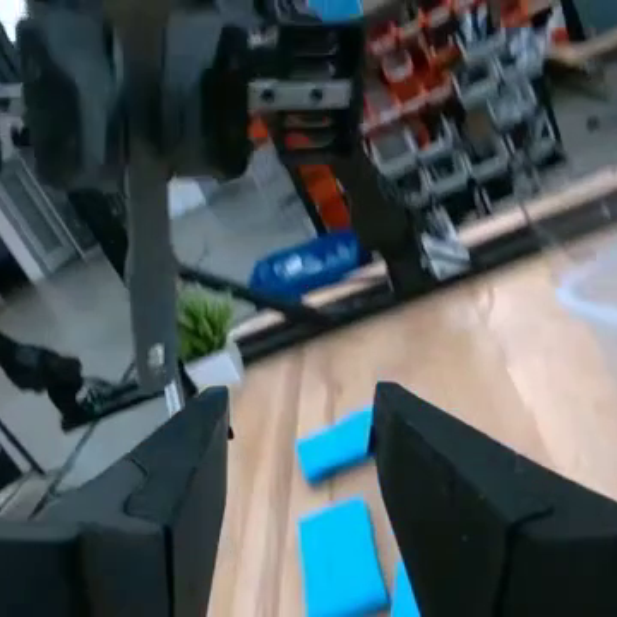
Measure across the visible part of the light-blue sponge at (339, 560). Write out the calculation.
Real size ≈ 6.0 cm
Edges: (302, 569), (376, 552)
Apparent size = √((376 - 302)² + (569 - 552)²) = 76 px
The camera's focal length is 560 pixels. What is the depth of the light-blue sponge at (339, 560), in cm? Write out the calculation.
Distance = focal length · real size / apparent size = 560 · 6.0 / 76 = 44.2 cm
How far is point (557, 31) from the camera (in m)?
2.065
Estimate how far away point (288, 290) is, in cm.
243.6
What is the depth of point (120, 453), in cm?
278.3
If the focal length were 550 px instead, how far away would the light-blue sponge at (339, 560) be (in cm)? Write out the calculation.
Distance = focal length · real size / apparent size = 550 · 6.0 / 76 = 43.4 cm
